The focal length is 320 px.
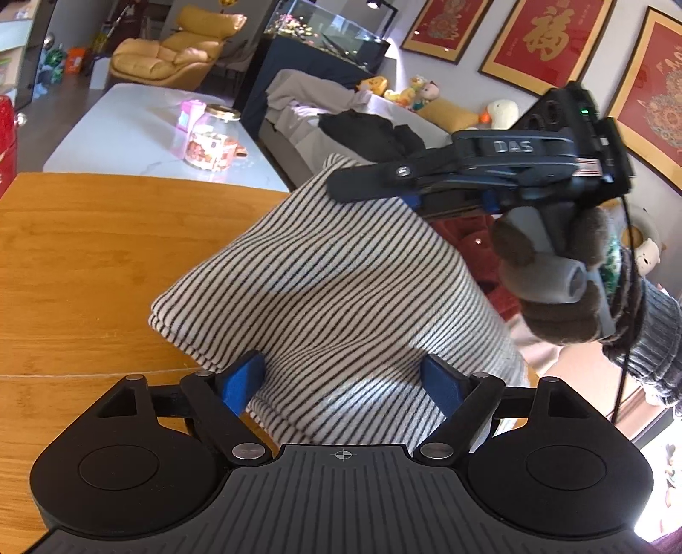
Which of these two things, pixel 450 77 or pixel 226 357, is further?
pixel 450 77

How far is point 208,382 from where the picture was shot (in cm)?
9.4

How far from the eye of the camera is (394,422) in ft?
0.405

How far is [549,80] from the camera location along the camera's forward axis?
1.251 m

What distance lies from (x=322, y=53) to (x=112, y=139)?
2.048 m

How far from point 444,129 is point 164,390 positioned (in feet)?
6.509

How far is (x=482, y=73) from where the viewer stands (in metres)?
1.610

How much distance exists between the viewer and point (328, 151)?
4.667 ft

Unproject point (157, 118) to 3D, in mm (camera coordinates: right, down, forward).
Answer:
(-597, -531, 806)

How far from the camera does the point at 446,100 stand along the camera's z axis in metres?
1.764

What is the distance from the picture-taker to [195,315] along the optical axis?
13.8cm

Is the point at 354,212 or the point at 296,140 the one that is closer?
the point at 354,212

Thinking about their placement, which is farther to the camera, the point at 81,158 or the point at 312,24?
the point at 312,24

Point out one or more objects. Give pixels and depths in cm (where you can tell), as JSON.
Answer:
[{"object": "glass jar", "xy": [211, 139]}, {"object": "folded striped garment", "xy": [341, 290]}, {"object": "white table", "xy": [128, 128], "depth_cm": 66.8}, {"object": "wooden table", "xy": [85, 264], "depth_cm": 18.6}]

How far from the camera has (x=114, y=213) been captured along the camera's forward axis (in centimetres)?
24.2

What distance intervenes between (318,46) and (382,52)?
1.949 feet

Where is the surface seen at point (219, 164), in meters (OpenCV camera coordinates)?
(-0.279, -0.268, 0.656)

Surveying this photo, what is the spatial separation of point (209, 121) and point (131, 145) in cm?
22.0
